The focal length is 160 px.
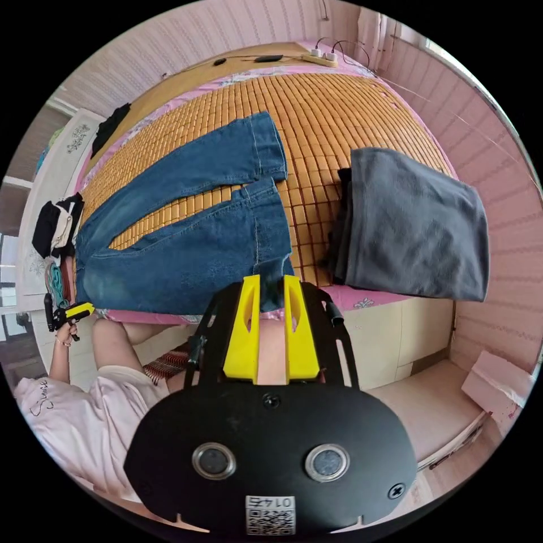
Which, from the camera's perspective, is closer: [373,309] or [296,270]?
[296,270]

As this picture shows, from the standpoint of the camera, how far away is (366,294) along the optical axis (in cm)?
30.8

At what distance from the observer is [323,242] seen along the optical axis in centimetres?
31.0

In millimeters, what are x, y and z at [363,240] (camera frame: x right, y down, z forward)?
(139, -56, 216)

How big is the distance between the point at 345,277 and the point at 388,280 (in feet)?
0.245

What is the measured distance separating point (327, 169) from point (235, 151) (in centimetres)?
24.2

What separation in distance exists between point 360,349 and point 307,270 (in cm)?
88.9

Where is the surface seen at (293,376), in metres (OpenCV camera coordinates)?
(0.009, 0.041, 0.058)

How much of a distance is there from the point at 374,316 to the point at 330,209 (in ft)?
2.785

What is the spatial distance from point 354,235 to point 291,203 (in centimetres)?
16.2

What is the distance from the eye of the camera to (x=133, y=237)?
0.410 m

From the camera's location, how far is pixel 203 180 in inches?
13.85

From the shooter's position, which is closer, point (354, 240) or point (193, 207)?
point (354, 240)

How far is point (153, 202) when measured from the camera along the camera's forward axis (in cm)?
38.9

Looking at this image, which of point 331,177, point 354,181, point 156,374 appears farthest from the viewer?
point 156,374

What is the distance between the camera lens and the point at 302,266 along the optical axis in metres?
0.314

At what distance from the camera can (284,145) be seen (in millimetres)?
327

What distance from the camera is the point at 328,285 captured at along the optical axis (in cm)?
30.8

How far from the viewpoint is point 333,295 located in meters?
0.312

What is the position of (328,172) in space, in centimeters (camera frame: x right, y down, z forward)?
(12.8, -24.0, 30.7)

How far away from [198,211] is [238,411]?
0.418m

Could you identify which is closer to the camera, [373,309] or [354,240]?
[354,240]

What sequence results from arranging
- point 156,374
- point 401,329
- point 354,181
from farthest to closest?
point 401,329, point 156,374, point 354,181
